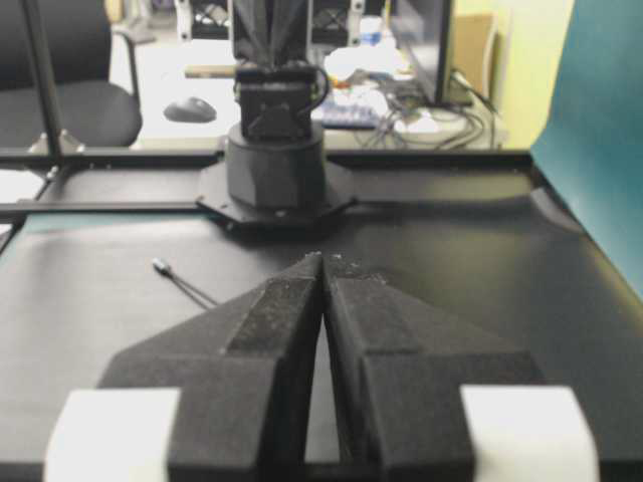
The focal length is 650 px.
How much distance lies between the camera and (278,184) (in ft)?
2.338

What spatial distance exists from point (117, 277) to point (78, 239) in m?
0.099

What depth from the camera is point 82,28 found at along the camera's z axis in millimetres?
1908

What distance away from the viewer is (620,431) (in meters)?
0.512

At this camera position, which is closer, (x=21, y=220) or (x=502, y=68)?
(x=21, y=220)

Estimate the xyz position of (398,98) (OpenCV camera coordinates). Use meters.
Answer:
(0.164, -0.307, 1.325)

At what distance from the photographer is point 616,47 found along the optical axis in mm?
692

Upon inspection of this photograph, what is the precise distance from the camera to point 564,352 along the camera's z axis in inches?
23.33

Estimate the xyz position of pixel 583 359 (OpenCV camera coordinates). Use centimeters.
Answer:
(23.8, 9.8, 58.5)

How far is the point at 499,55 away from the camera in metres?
2.225

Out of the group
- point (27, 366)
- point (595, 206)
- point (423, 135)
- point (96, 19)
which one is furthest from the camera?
point (96, 19)

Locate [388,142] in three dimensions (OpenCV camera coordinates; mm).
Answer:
(124, -189, 1142)

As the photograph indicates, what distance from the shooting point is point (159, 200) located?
0.829 m

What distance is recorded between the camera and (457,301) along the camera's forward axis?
0.657m

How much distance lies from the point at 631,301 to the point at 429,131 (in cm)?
58.8

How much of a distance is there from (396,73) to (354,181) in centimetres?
72.9

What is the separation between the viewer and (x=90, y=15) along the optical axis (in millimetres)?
1904

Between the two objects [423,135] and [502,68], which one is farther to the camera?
[502,68]

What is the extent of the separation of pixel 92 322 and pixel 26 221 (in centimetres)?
23.9

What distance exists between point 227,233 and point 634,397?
0.454 metres

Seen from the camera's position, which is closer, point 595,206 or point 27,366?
point 27,366

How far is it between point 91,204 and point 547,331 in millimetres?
548

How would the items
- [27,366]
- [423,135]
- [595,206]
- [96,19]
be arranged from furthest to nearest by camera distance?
[96,19] > [423,135] > [595,206] > [27,366]
